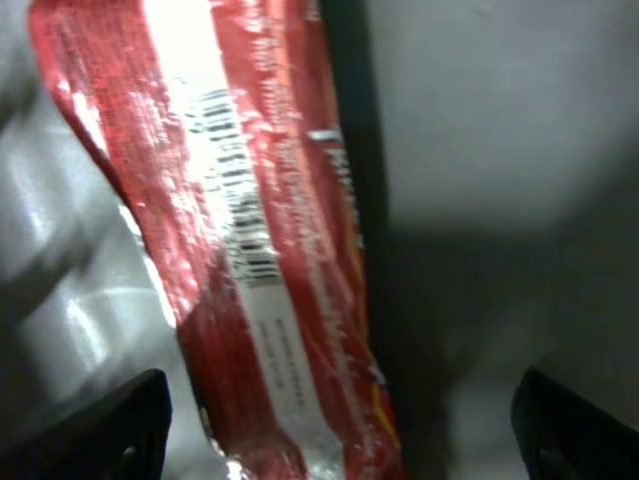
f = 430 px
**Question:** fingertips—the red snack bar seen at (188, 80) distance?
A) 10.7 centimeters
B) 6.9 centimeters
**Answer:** B

